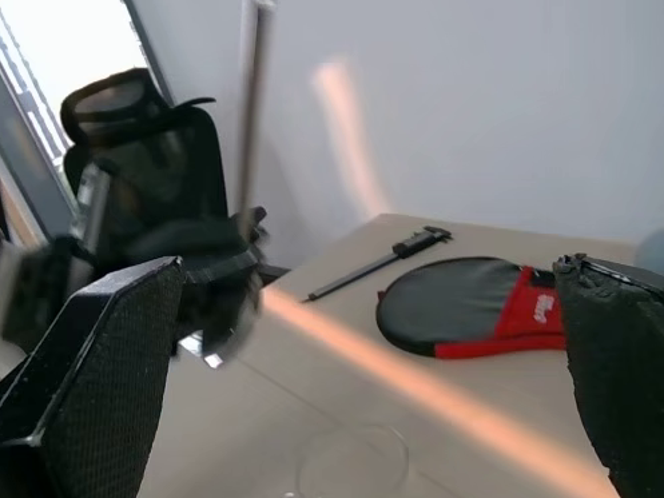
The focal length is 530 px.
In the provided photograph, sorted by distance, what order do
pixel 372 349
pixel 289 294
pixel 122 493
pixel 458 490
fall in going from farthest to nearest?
1. pixel 289 294
2. pixel 372 349
3. pixel 458 490
4. pixel 122 493

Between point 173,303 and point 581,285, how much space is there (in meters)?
0.07

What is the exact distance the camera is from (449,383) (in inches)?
20.07

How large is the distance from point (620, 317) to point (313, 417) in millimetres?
479

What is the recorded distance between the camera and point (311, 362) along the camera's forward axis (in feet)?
2.01

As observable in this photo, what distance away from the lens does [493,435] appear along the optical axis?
442mm

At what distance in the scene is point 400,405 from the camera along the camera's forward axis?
1.659ft

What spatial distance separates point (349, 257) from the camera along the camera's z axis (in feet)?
2.73

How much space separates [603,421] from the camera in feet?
0.27

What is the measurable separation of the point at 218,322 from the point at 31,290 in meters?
0.07

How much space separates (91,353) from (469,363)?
499 millimetres

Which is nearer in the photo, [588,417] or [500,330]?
[588,417]

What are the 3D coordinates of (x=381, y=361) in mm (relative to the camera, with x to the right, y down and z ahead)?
(53, 120, 574)

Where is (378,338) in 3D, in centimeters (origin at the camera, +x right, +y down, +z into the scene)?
(5.4, 10.2, 61.1)

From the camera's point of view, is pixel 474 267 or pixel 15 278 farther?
pixel 474 267

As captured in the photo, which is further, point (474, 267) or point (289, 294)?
point (289, 294)

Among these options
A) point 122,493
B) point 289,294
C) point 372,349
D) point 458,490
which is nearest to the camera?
point 122,493

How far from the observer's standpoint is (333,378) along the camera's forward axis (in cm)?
57.3

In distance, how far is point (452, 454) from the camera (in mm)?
436

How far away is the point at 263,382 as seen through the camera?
0.60 m

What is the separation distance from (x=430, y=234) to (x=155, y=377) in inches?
28.71

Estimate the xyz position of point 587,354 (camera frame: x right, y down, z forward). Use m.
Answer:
(0.042, 0.017, 0.088)

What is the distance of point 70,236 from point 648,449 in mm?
201
